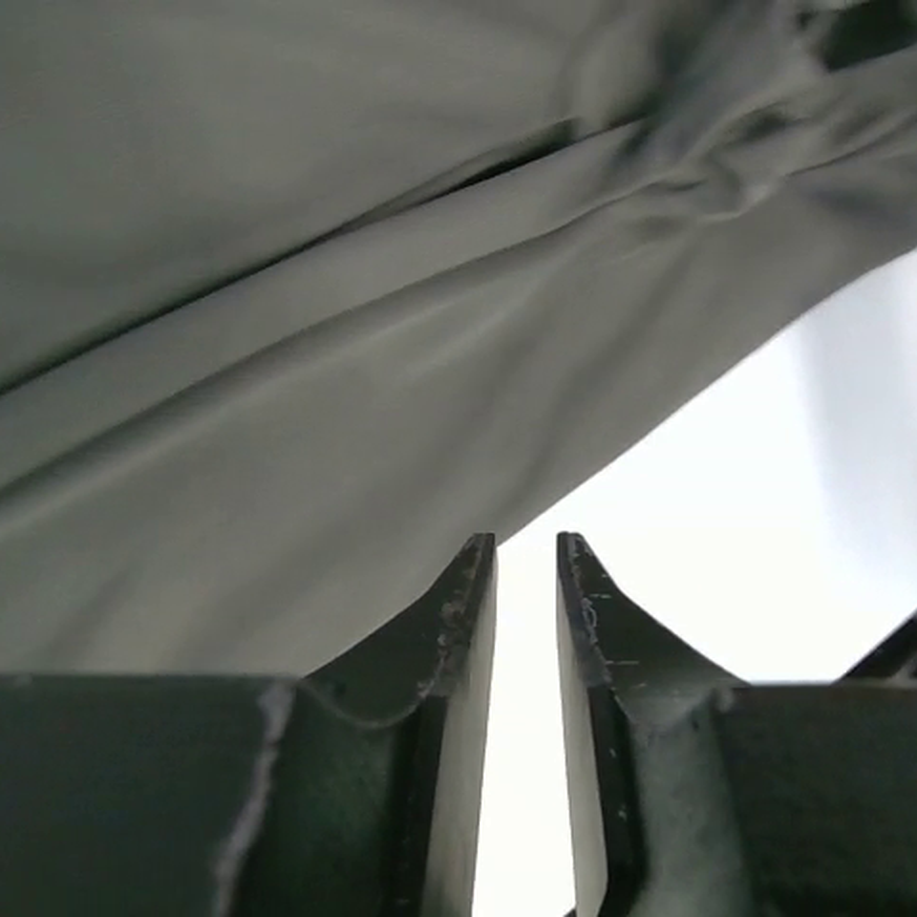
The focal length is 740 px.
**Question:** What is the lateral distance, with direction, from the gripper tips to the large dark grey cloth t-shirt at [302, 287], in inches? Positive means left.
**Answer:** +2.3

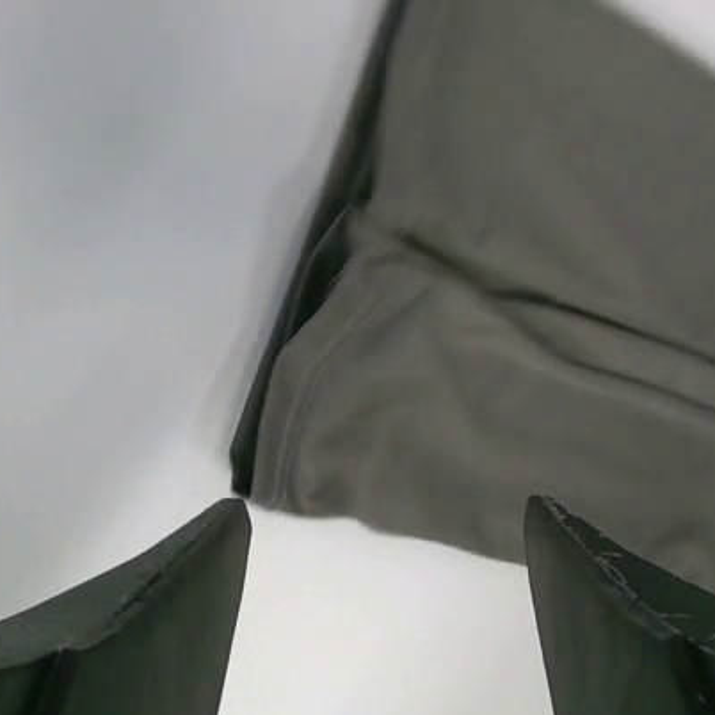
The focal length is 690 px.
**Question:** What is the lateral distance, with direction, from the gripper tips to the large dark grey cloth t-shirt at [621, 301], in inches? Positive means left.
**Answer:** -3.8

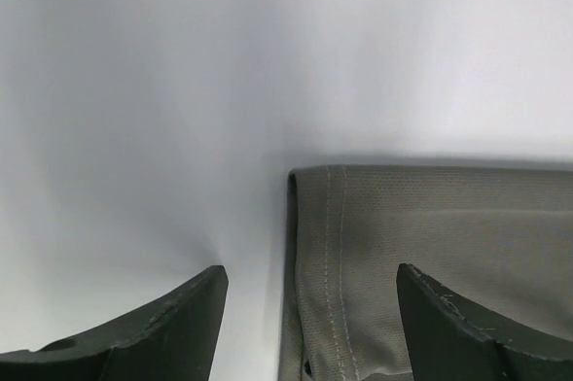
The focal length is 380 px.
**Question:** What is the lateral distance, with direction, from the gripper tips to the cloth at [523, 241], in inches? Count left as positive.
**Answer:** -4.0

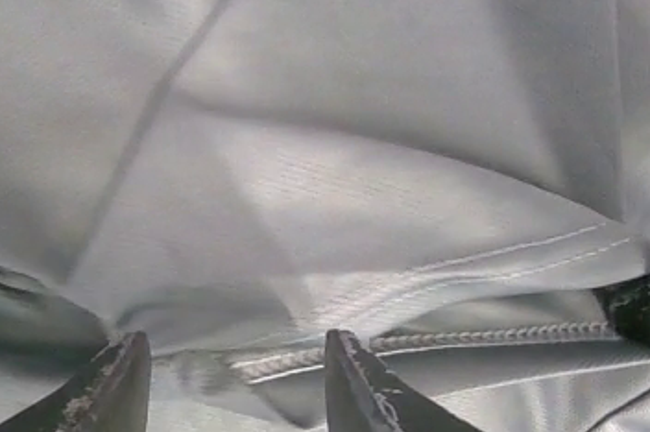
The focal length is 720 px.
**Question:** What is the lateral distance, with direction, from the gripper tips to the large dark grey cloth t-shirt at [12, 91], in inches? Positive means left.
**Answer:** +2.0

